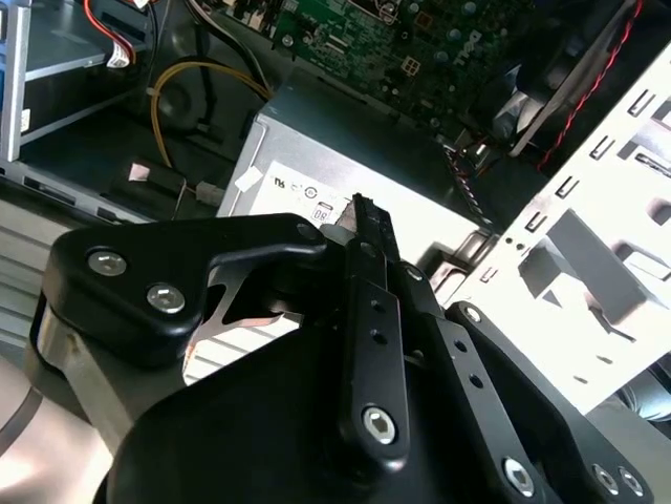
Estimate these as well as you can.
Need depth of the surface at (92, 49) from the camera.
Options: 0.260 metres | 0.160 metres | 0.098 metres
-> 0.260 metres
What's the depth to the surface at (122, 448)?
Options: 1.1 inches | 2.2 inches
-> 2.2 inches
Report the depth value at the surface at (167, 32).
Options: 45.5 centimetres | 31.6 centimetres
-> 31.6 centimetres
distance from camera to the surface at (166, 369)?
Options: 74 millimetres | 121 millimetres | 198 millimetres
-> 74 millimetres
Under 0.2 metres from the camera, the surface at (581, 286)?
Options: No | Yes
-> No
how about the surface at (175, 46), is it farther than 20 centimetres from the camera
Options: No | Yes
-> Yes
